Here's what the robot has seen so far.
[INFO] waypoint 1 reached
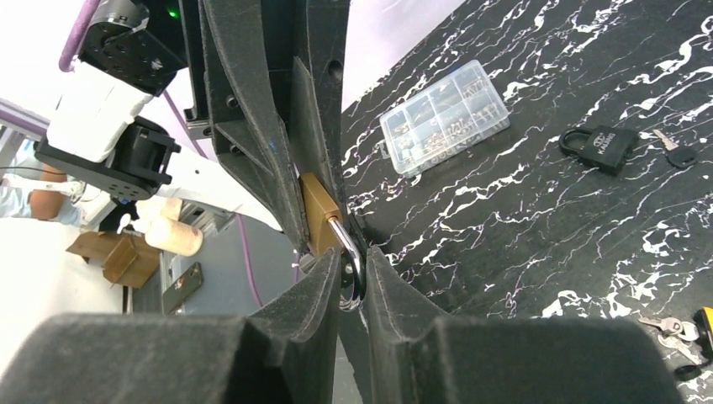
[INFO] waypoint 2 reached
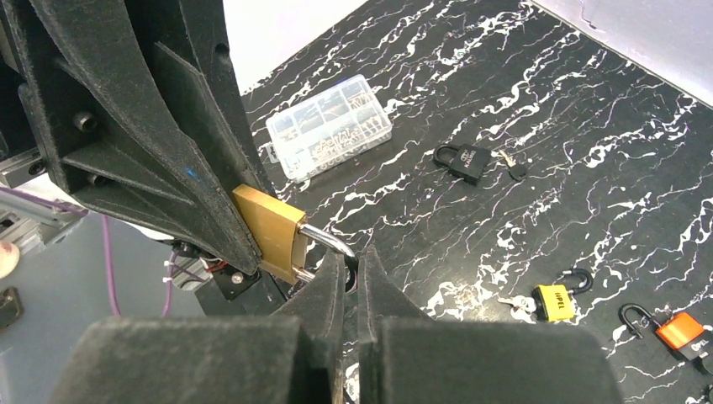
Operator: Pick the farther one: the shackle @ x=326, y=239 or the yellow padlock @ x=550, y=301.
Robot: the yellow padlock
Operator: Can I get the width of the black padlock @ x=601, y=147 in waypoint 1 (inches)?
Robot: 2.2 in
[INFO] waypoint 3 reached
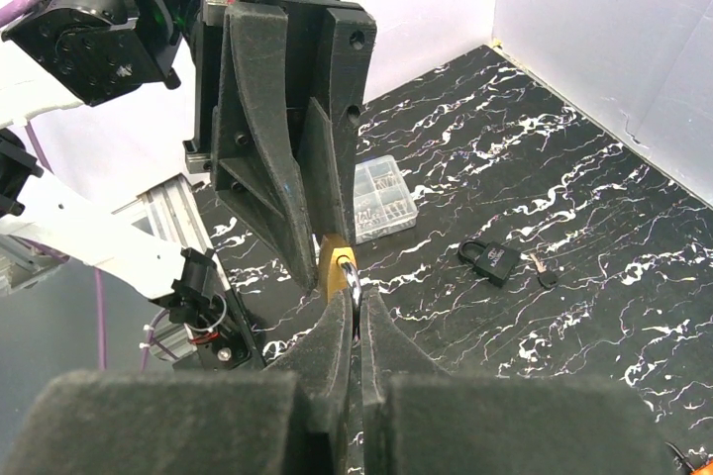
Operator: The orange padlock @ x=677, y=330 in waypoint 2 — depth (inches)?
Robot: 17.6 in
